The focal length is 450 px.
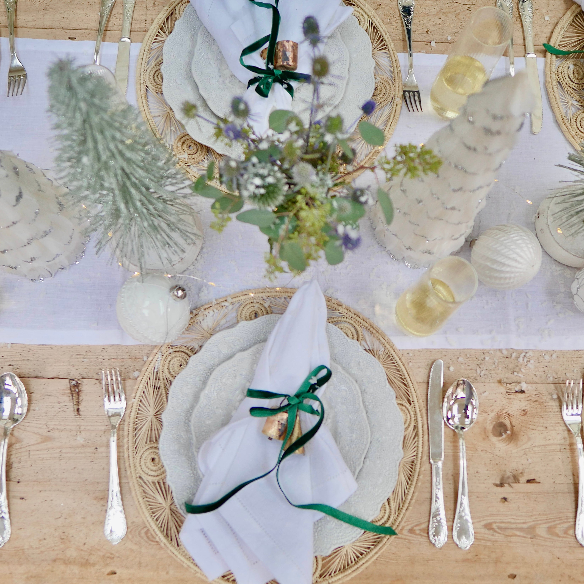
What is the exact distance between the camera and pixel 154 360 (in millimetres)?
807

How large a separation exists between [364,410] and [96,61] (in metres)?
0.84

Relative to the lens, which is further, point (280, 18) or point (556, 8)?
point (556, 8)

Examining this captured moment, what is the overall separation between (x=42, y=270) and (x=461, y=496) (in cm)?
85

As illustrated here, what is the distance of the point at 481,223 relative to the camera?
0.89 meters

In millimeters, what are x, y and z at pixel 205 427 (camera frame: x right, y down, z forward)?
(-147, 230, 766)

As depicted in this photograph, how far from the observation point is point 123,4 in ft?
3.00

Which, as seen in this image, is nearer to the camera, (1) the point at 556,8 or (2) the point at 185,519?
(2) the point at 185,519

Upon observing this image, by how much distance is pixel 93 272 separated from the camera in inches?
33.4

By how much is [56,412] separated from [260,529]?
0.42m

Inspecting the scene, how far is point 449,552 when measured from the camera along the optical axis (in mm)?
805

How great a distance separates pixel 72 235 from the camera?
0.79 meters

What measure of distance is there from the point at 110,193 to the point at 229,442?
0.41 m

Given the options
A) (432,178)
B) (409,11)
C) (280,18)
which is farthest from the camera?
(409,11)

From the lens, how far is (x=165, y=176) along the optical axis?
640 mm

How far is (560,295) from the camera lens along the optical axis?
0.88 meters

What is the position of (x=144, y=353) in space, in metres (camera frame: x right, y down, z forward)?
(-0.27, 0.11, 0.84)

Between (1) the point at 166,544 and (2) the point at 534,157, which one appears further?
(2) the point at 534,157

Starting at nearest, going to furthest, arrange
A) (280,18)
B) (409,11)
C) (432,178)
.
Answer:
(432,178) → (280,18) → (409,11)

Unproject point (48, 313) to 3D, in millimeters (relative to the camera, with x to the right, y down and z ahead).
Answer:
(-450, 39, 834)

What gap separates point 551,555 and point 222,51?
1085 mm

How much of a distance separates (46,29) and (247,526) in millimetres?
1022

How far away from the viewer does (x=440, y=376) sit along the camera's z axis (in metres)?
0.84
